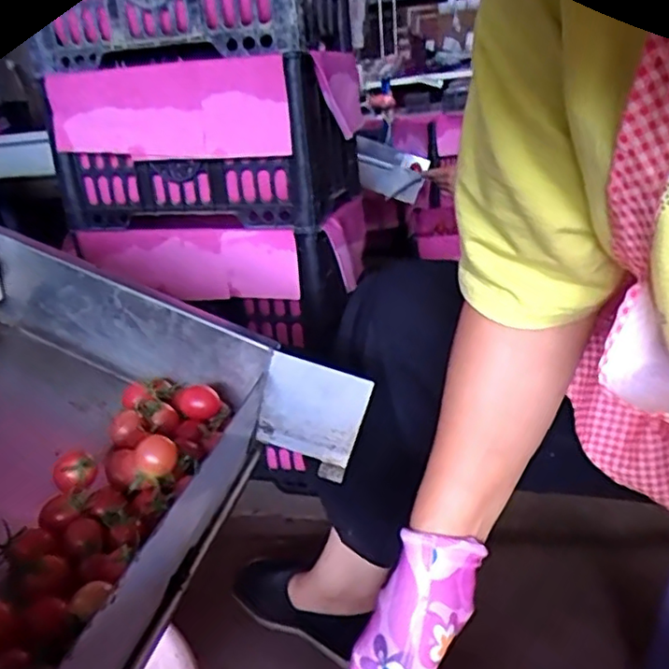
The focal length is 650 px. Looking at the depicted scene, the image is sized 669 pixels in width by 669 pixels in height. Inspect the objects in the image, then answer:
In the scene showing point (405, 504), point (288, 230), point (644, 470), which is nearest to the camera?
point (644, 470)

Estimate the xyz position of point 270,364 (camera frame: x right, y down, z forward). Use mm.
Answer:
(-48, 23, 489)

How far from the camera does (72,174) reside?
835 mm

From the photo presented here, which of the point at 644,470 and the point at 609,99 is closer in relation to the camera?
the point at 609,99

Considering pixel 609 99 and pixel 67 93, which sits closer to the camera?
pixel 609 99

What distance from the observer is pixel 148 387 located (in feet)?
1.606

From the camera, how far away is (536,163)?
1.047ft

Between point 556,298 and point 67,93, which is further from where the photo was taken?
point 67,93

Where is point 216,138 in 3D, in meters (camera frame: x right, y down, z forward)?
(-0.144, -0.239, 0.789)

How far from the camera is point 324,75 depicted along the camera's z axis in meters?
0.772

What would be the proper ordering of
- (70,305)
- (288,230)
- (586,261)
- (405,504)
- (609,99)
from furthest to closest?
(288,230) → (405,504) → (70,305) → (586,261) → (609,99)

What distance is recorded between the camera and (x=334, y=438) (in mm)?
504

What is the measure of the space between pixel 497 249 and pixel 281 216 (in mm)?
488

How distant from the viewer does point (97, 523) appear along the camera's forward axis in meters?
0.367

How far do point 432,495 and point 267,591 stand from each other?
442 mm

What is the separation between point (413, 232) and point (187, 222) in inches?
33.95

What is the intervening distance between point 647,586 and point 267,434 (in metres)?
0.530

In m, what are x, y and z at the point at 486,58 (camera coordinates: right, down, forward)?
(0.072, -0.130, 0.305)

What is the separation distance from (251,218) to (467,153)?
20.22 inches

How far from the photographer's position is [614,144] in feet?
0.871

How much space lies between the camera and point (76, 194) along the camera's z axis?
0.864 metres

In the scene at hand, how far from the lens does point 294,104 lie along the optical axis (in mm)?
761
